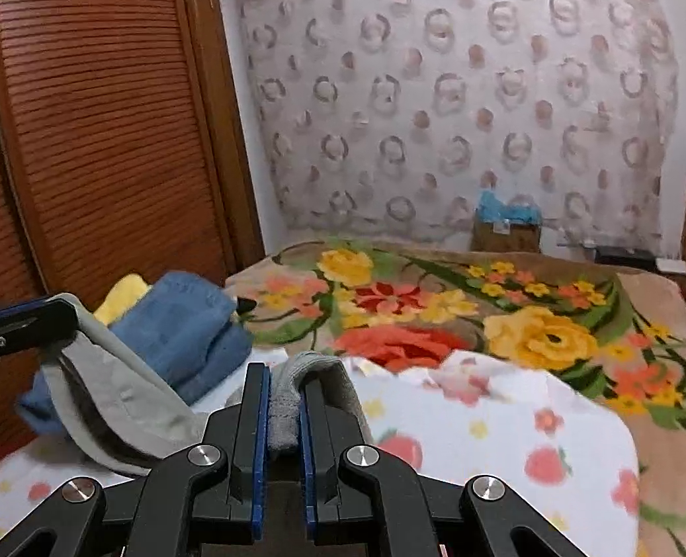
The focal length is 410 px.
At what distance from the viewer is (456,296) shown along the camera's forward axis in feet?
3.923

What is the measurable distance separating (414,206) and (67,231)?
5.190 feet

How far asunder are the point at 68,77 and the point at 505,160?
1.748 metres

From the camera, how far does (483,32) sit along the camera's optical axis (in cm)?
163.3

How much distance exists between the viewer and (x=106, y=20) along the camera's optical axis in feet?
3.001

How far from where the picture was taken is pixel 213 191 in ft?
4.747

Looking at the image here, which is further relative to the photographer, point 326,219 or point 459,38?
point 326,219

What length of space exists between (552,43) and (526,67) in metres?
0.187

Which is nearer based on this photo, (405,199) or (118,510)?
(118,510)

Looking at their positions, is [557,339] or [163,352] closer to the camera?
[163,352]

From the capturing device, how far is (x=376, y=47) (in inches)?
72.29

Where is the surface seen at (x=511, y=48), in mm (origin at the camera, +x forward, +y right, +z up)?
(1615, 802, 1023)

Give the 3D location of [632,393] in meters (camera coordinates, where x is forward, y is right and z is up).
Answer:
(0.770, 0.666, -0.254)

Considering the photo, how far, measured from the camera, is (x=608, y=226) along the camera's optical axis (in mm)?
1706

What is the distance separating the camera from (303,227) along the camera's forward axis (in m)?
2.363

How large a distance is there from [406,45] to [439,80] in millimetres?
229

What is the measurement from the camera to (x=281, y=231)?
2.440m

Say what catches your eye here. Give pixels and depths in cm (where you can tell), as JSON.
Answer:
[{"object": "white sheet", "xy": [515, 444], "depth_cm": 37.5}, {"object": "bed", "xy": [683, 467]}, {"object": "patterned curtain", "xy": [448, 86], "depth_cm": 179.1}, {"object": "floral blanket", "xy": [483, 311], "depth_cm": 111.4}]
